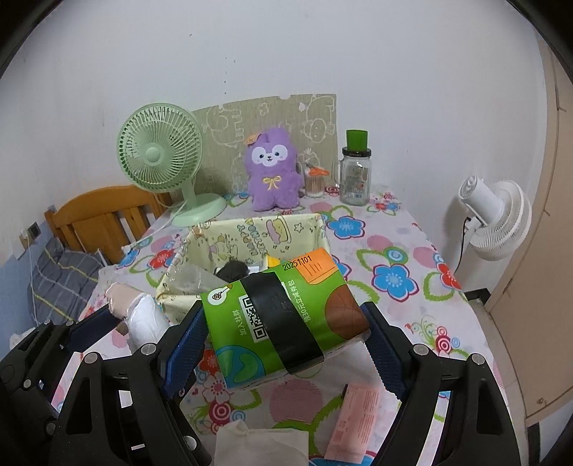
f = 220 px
Which is shorter in length in real life, the purple plush seen at column 275, row 183 or the jar seen at column 355, row 165?
=> the jar
Relative to where the pink packet seen at column 357, row 418 is, is the pale yellow cartoon-print storage box seen at column 281, row 237 closer to the lens or farther from it?
=> farther
can you tell me if the pink packet seen at column 357, row 418 is down or up from the jar seen at column 355, row 165 in the picture?
=> down
which way does the purple plush seen at column 275, row 183 move in the image to get to the pink packet seen at column 357, row 418, up or down?
=> down
Looking through the camera, how would the jar seen at column 355, row 165 have to move, left/right, up/down and forward/back, to end up at the pale yellow cartoon-print storage box seen at column 281, row 237? Use cm.
=> left 17.0 centimeters / down 17.5 centimeters / back 14.6 centimeters
If the purple plush seen at column 275, row 183 stays put, does the pale yellow cartoon-print storage box seen at column 281, row 237 need a nudge closer to the camera or farther from the camera to meet it?
=> farther
